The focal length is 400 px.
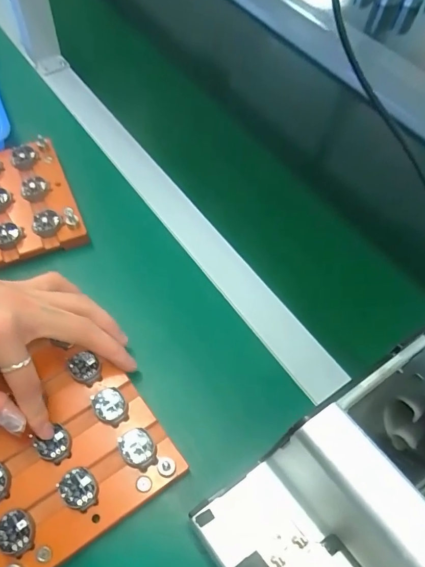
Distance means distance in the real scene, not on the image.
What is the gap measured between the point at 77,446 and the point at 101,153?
0.344 m

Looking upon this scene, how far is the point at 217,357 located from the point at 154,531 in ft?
0.513

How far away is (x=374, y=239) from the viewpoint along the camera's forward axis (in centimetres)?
67.3

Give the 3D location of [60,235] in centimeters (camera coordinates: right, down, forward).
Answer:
(-15.0, -4.4, 39.2)

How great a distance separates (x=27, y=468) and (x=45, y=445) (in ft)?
0.071

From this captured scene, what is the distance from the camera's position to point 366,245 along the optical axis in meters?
0.676

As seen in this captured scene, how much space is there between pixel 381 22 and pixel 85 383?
752 millimetres

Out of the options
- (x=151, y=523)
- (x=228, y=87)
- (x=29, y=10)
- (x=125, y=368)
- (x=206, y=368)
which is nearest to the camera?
(x=151, y=523)

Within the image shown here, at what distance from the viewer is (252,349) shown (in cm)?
36.0

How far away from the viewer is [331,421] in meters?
0.176

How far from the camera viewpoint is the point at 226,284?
15.49 inches

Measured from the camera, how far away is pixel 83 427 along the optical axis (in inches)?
11.35

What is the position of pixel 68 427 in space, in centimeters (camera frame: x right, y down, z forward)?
(-11.1, 11.2, 28.7)

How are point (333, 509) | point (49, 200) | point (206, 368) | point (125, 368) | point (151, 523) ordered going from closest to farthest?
1. point (333, 509)
2. point (151, 523)
3. point (125, 368)
4. point (206, 368)
5. point (49, 200)

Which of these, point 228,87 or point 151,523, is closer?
point 151,523

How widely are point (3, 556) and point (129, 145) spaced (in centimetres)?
43.2

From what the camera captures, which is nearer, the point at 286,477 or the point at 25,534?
the point at 286,477

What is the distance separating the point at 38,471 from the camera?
26.5 centimetres

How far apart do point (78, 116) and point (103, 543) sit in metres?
0.478

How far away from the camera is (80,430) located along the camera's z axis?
0.941 feet

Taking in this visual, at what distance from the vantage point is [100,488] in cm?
26.2

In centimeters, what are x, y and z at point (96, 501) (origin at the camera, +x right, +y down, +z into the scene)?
(-8.2, 15.5, 25.6)

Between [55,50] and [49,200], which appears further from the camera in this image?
[55,50]
